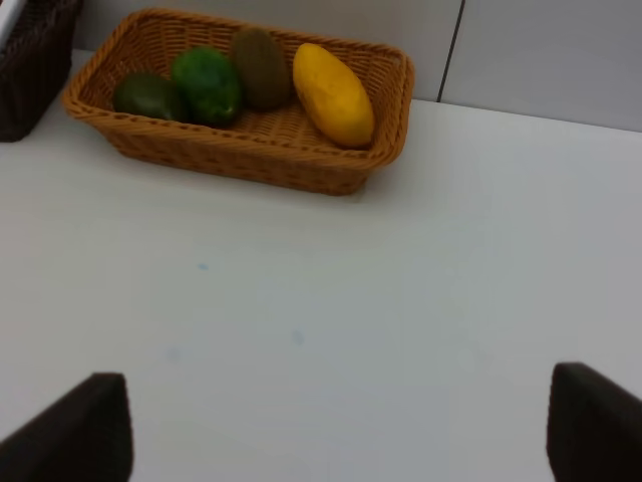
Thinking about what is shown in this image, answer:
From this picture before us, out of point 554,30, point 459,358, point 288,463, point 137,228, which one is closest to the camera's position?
point 288,463

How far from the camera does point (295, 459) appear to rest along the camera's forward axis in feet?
1.29

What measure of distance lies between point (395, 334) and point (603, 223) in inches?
9.64

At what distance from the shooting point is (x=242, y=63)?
60.5 cm

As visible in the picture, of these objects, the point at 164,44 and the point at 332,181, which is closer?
the point at 332,181

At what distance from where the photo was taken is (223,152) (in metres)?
0.53

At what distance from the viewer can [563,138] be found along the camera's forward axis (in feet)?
2.15

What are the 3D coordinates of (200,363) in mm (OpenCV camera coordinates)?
(-88, 85, 435)

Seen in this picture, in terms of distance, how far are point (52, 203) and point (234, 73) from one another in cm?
20.8

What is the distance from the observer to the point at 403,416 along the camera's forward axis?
1.379 feet

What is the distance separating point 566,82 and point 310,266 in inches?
13.77

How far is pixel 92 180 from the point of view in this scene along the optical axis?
554 mm

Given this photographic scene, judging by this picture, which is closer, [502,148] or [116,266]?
[116,266]

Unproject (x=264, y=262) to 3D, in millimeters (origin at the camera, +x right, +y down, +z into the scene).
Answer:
(-49, 16, 504)

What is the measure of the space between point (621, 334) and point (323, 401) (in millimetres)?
243

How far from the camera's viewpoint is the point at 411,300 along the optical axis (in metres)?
0.49

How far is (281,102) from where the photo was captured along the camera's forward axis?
25.03 inches

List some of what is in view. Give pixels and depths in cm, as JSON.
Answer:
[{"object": "tan basket", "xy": [242, 162], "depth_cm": 54.0}]
